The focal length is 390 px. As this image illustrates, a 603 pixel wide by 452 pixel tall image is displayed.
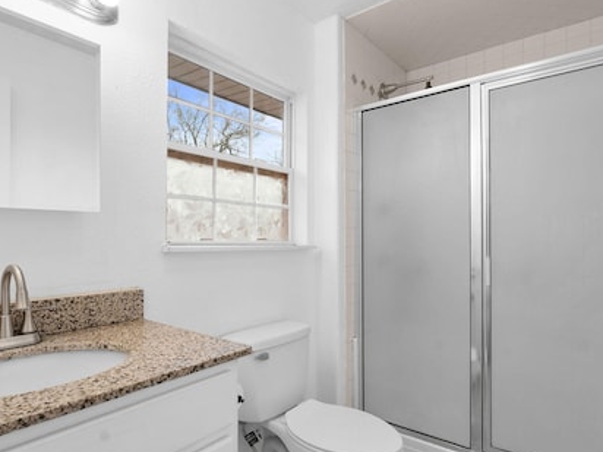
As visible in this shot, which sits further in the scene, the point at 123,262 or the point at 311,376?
the point at 311,376

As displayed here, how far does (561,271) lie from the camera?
1672mm

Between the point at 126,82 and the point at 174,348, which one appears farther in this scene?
the point at 126,82

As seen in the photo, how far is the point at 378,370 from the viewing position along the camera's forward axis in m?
2.16

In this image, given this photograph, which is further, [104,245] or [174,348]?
[104,245]

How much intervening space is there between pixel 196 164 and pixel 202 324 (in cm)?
71

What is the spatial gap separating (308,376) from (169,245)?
1.05 metres

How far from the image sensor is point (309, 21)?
90.4 inches

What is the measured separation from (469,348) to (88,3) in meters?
2.06

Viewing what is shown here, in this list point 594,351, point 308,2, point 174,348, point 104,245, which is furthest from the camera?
point 308,2

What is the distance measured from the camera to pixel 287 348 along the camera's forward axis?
70.4 inches

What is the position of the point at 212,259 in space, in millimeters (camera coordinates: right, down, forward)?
(-386, 147, 1689)

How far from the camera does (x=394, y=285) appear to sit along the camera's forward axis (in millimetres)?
2121

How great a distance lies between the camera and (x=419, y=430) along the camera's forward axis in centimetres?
202

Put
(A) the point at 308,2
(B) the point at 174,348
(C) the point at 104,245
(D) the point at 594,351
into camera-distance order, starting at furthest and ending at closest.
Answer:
(A) the point at 308,2, (D) the point at 594,351, (C) the point at 104,245, (B) the point at 174,348

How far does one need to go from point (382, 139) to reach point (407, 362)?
120cm

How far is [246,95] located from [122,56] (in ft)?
2.47

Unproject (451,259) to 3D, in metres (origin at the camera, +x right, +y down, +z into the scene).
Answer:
(0.73, 0.17, 1.95)

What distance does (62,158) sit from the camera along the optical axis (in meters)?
1.23

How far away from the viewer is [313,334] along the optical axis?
2.25 meters

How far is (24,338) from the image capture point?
3.39ft

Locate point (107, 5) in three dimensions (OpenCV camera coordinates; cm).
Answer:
(-63, -71, 127)

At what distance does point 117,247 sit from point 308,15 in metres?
1.69
